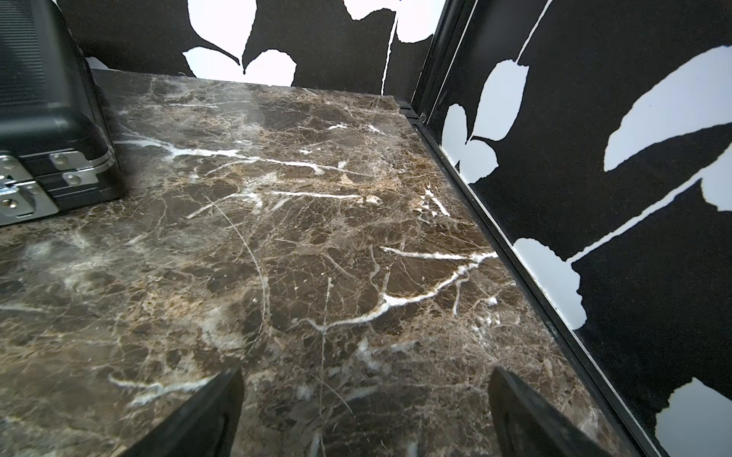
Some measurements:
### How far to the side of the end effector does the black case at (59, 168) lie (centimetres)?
For the black case at (59, 168): 18.6 cm left.

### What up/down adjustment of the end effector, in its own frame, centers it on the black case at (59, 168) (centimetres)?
It's 5.1 cm up.

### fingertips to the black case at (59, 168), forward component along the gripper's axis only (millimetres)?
Roughly 91 mm.

